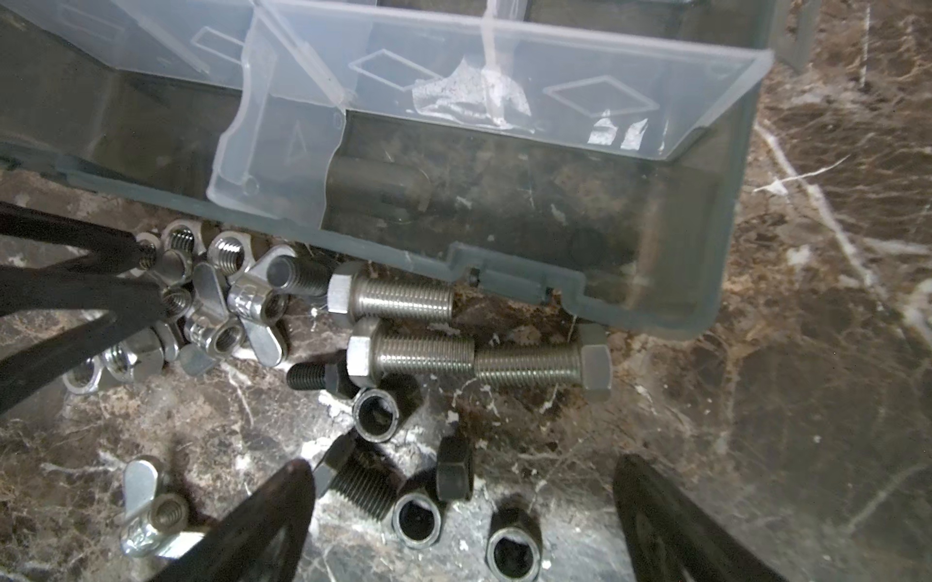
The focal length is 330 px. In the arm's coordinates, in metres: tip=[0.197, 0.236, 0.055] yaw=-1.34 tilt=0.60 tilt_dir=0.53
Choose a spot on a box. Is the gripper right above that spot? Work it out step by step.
Box: pixel (503, 217)
Where the gripper would land: (483, 426)
Error right in the picture ~ 0.010 m
Error up in the picture ~ 0.085 m
Picture right, in the arm's axes = (cos(yaw), sin(yaw)) = (cos(-1.34), sin(-1.34)) = (0.229, -0.973)
Picture up, in the arm's axes = (-sin(yaw), cos(yaw)) = (0.973, 0.229)
Move = error right * picture right + error up * picture up = 0.010 * (0.229, -0.973) + 0.085 * (0.973, 0.229) = (0.085, 0.010) m
Target = tip + move = (0.197, 0.236) + (0.085, 0.010) = (0.282, 0.246) m
Distance to move = sqrt(0.085**2 + 0.010**2) = 0.086 m
Lined up (within 0.02 m)? 0.086 >= 0.02, so no
